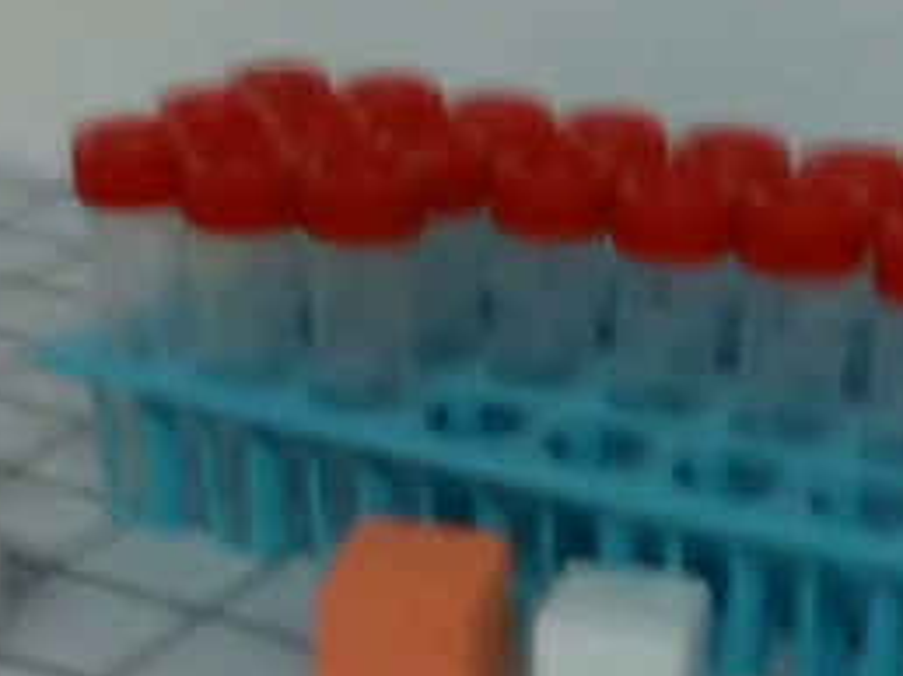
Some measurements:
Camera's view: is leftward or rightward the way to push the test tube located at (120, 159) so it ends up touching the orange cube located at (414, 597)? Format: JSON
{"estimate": "rightward"}
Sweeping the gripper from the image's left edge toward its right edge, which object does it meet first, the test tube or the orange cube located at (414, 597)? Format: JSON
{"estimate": "the test tube"}
